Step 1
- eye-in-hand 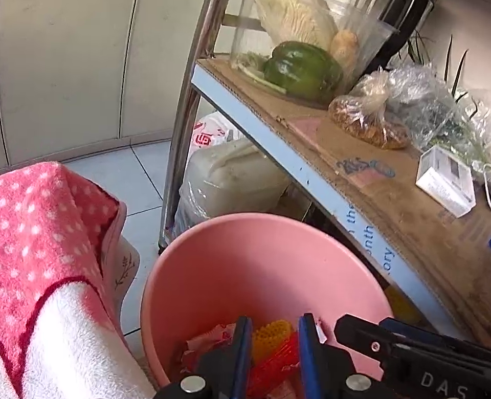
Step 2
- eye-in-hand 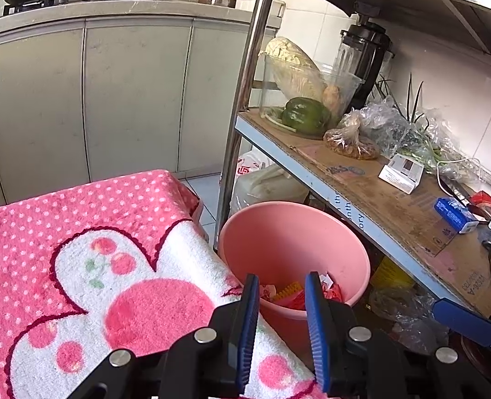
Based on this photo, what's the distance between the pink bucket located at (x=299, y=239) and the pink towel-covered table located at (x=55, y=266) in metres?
0.400
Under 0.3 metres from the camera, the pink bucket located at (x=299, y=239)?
no
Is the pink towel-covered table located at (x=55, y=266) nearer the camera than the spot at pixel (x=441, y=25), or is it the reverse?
pink towel-covered table located at (x=55, y=266)
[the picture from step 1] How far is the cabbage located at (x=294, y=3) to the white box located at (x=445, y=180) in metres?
0.305
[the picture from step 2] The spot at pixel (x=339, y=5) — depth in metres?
0.612
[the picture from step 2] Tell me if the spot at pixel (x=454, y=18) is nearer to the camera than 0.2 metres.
no
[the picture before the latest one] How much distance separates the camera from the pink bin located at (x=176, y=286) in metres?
0.276
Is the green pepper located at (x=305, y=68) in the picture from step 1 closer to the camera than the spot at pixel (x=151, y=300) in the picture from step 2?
no
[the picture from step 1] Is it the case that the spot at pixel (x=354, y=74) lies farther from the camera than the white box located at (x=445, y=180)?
yes
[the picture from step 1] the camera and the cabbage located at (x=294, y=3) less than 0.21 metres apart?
no
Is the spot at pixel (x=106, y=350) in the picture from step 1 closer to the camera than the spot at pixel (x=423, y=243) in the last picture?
yes
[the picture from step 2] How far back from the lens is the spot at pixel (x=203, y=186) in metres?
1.293
